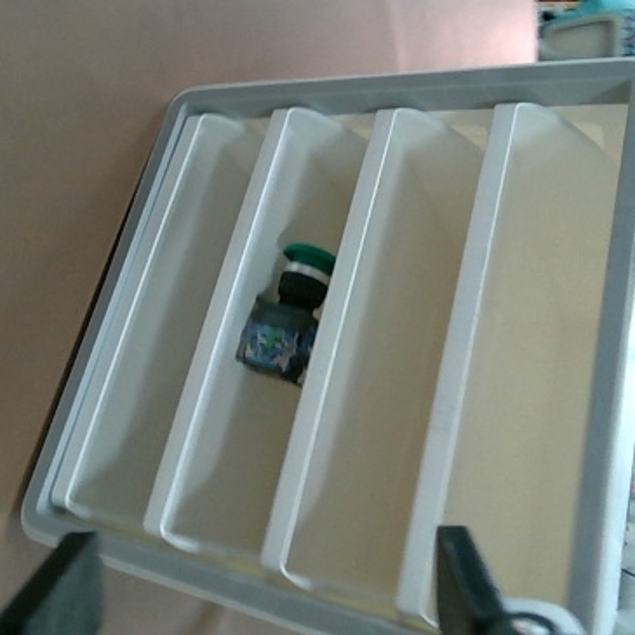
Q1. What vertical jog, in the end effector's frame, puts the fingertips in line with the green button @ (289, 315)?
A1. Jog 3.3 cm up.

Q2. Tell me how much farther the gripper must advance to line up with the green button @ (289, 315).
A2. 22.0 cm from the fingertips.

